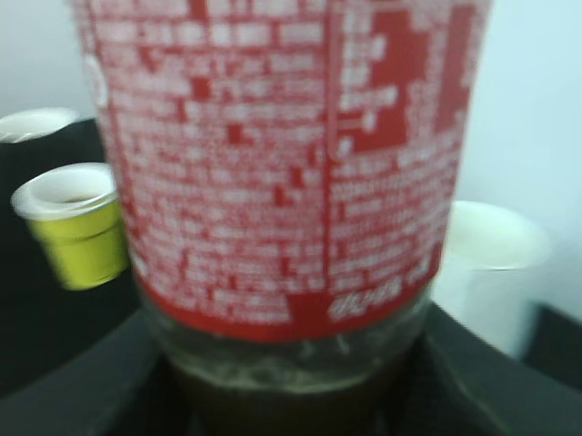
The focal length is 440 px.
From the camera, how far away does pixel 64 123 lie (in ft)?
2.084

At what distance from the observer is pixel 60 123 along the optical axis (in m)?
0.634

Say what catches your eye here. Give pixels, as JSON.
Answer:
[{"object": "cup", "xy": [76, 226]}]
